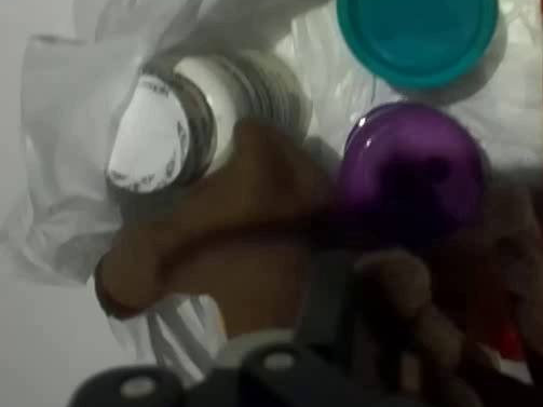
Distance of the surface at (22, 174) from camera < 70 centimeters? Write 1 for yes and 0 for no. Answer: 1
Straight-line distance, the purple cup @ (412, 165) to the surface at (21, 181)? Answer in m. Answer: 0.218 meters
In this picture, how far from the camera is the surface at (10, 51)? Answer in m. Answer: 0.384 meters
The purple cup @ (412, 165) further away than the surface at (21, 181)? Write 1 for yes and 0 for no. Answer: 0
